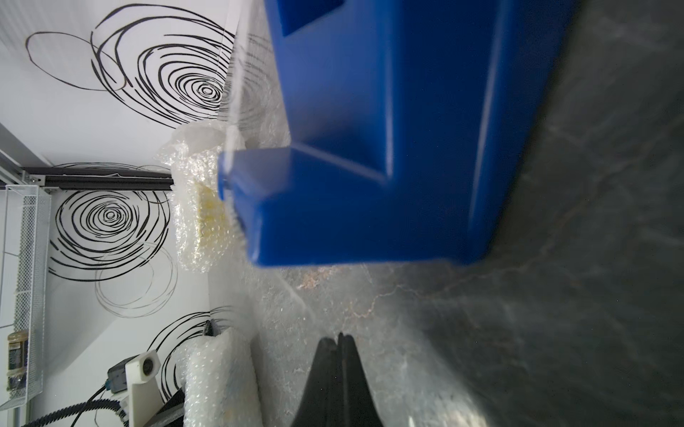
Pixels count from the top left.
I want to know how far the spot at x=465, y=241 is from the camera. I need it in centimeters. Return JSON.
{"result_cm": 6.3}
Camera-to-spot at x=156, y=63 range? I need it in centimeters. Return JSON.
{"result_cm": 41.7}
camera to the spot at x=66, y=103 distance pls
I need it in centimeters. Return JSON.
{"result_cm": 46.7}
